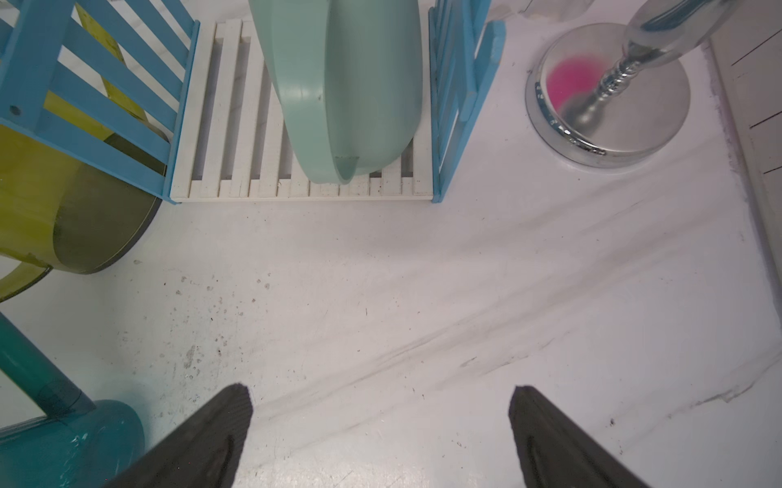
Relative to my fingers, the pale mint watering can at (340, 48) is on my left.
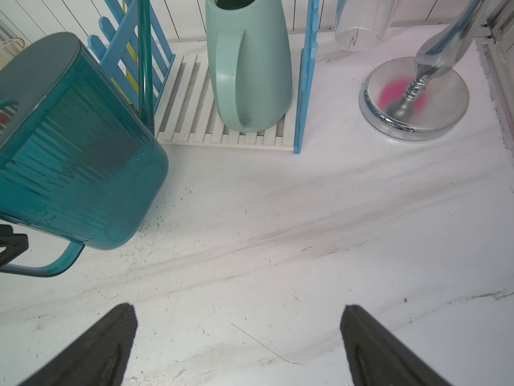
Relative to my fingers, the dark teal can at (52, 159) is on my left.
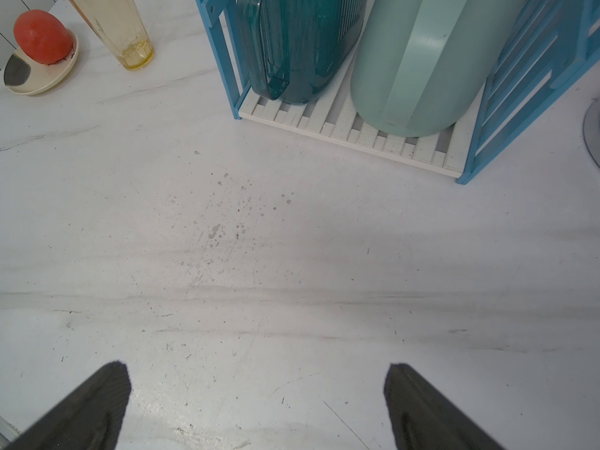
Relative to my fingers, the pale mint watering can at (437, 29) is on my right.
